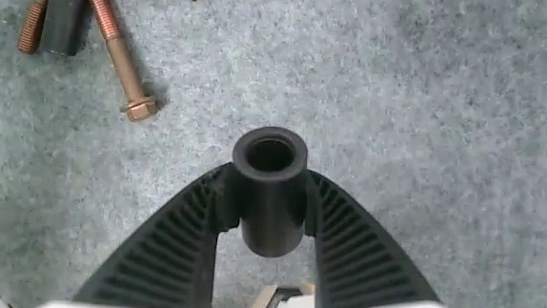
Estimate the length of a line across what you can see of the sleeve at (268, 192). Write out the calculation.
Real size: about 2.0 cm
Endpoints: (234, 195), (307, 189)
Apparent size = sqrt((307 - 234)^2 + (195 - 189)^2) = 73 px
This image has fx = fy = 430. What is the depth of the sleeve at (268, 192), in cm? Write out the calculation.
Distance = focal length * real size / apparent size = 430 * 2.0 / 73 = 11.8 cm
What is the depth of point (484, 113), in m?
0.233
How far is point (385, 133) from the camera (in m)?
0.238
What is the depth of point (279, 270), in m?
0.250
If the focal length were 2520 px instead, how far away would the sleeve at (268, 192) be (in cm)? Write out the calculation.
Distance = focal length * real size / apparent size = 2520 * 2.0 / 73 = 69.0 cm
